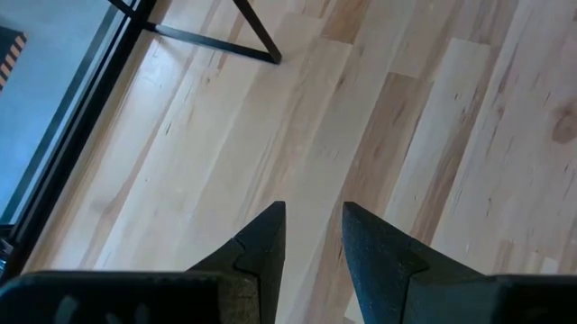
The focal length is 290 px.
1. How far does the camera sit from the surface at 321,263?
26.8 centimetres
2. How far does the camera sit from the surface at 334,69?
30.5 centimetres
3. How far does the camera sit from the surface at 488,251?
23.7 centimetres
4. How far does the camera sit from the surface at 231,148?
31.5 centimetres
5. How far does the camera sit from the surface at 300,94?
30.9 centimetres
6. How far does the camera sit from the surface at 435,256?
6.6 centimetres
